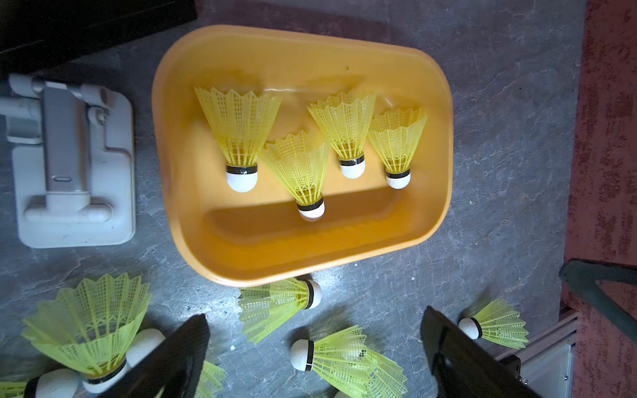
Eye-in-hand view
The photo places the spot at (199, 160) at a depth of 20 cm.
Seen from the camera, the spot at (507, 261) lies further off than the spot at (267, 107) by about 21 cm.
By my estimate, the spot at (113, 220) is 17 cm from the camera.
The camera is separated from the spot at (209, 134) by 20 cm.
